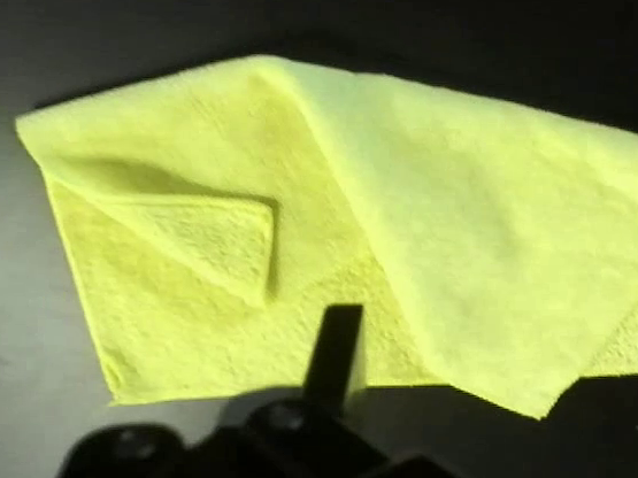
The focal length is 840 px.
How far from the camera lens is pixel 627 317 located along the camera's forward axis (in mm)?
439

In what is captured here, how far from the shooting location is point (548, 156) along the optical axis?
0.41 m

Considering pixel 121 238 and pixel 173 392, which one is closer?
pixel 121 238

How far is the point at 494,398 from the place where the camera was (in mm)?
474

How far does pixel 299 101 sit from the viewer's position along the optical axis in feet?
1.36

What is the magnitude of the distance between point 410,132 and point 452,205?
0.04 m

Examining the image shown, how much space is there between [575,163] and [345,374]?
31.1 cm

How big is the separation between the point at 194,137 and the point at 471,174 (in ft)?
0.46

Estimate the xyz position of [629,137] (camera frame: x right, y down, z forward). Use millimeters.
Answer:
(155, -51, 404)

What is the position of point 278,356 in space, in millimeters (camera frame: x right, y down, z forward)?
(-21, 66, 484)

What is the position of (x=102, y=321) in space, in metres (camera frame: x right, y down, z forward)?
(-0.116, 0.045, 0.482)

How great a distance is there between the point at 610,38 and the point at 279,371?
0.26 meters

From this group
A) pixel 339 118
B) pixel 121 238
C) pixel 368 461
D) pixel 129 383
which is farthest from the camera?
pixel 129 383

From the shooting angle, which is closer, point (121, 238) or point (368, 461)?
point (368, 461)

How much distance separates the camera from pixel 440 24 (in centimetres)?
40.2

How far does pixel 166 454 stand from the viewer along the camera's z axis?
0.11m

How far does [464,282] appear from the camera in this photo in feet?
1.45

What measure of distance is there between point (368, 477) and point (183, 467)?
0.03 metres

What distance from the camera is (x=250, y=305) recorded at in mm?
464

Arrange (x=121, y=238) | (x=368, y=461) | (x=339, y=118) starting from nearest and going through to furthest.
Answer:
(x=368, y=461)
(x=339, y=118)
(x=121, y=238)

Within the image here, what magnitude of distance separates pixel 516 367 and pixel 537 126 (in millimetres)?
139

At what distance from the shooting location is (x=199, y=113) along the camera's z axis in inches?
16.76

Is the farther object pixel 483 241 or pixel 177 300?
pixel 177 300
